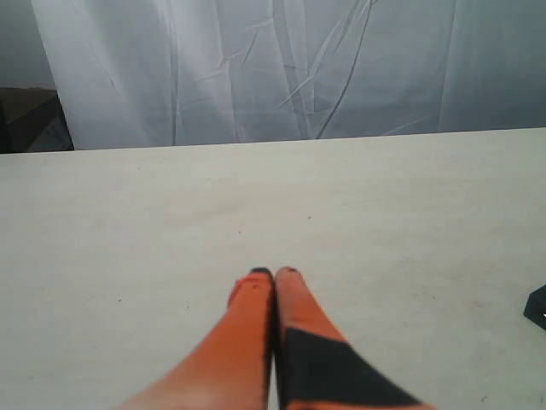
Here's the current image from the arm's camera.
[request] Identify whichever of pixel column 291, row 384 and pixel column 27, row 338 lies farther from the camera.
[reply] Pixel column 27, row 338
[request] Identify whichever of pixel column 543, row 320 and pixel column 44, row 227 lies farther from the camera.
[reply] Pixel column 44, row 227
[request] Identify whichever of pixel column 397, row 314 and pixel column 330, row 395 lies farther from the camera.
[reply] Pixel column 397, row 314
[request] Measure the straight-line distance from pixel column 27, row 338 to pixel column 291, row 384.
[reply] 0.367 metres
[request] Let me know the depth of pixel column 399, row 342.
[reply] 0.342 metres
